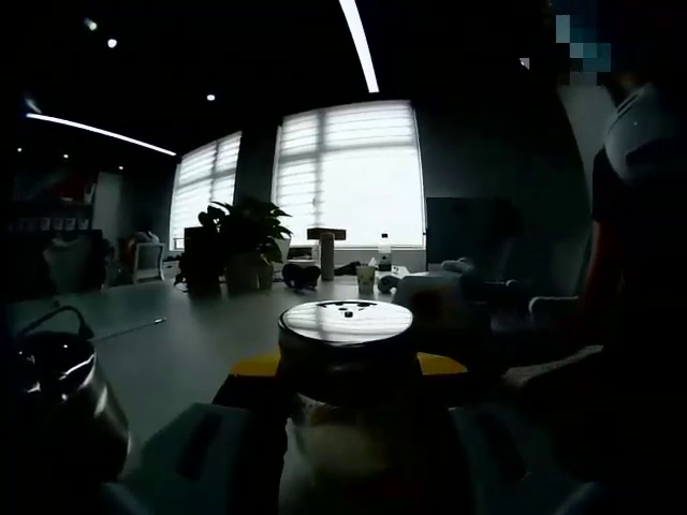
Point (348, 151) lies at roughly 2.4m from the camera.
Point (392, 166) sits 2.3m from the camera.
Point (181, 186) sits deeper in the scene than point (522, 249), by 1.2m.
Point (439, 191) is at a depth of 2.1m.
